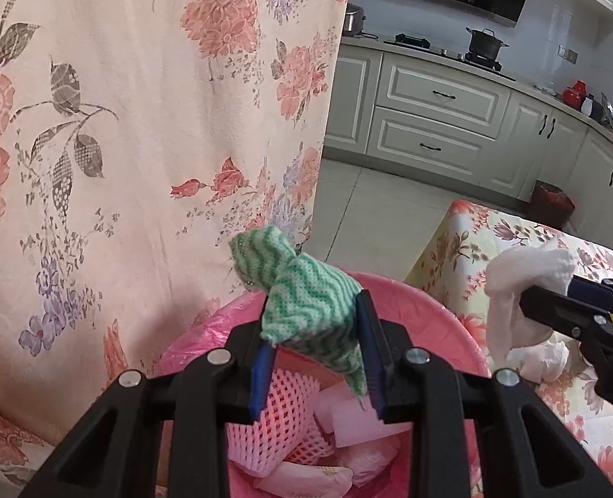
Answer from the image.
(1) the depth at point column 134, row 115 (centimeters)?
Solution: 16.2
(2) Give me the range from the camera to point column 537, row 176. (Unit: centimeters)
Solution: 141.7
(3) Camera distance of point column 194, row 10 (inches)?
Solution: 6.3
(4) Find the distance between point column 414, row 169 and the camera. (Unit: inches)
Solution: 67.2
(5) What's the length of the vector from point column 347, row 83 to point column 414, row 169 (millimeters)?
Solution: 654
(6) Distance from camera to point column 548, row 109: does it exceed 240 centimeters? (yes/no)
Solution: No
